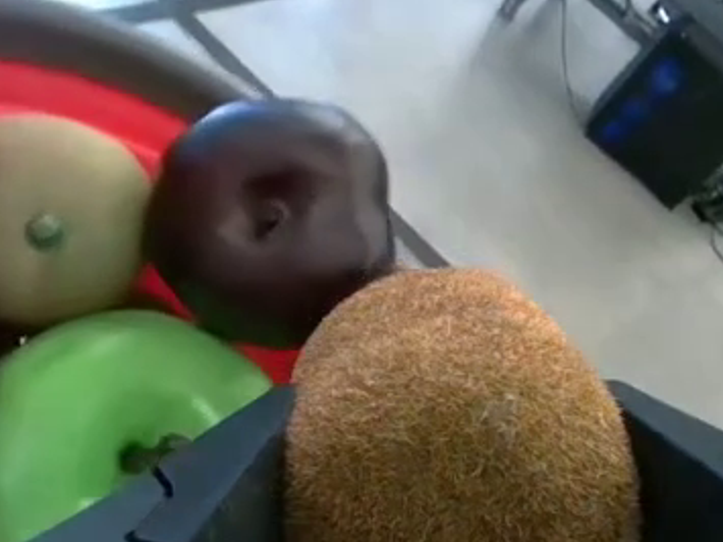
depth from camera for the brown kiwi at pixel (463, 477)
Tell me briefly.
Roughly 79 millimetres from the viewpoint.

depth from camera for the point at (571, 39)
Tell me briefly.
Roughly 2948 millimetres from the viewpoint.

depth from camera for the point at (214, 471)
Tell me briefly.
Roughly 74 millimetres from the viewpoint.

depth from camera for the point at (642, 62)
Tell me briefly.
Roughly 2288 millimetres from the viewpoint.

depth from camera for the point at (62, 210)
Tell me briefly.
Roughly 142 millimetres from the viewpoint.

